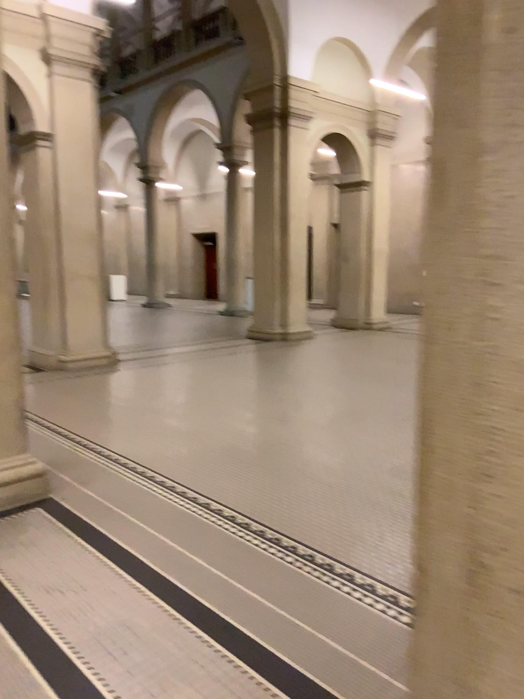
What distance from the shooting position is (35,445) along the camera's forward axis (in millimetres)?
4680

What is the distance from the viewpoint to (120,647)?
89.1 inches

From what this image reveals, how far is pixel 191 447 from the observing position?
462 cm

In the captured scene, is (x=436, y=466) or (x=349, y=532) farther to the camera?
(x=349, y=532)

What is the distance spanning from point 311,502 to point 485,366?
3091 millimetres

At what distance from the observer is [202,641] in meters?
2.30

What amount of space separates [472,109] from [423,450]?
1.71ft

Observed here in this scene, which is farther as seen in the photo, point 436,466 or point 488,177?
point 436,466

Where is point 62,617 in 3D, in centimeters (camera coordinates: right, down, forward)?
(-85, 114, 245)

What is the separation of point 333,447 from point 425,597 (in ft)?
11.9

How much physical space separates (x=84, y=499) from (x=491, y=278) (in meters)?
3.52

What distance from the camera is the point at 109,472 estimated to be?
4129mm

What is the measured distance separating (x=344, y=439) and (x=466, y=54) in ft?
13.5

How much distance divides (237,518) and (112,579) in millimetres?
862

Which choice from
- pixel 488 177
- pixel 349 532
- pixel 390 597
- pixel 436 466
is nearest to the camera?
pixel 488 177

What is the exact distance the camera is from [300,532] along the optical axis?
3.22m

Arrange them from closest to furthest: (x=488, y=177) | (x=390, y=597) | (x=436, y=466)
(x=488, y=177) → (x=436, y=466) → (x=390, y=597)

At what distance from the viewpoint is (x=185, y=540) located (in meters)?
3.14

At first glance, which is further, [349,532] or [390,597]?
[349,532]

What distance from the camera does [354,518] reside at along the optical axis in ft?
11.0

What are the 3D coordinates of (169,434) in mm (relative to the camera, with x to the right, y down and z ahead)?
(-794, 733, 4906)

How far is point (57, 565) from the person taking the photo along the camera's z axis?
2.89 m

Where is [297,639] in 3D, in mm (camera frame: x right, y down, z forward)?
(137, 1162, 2314)
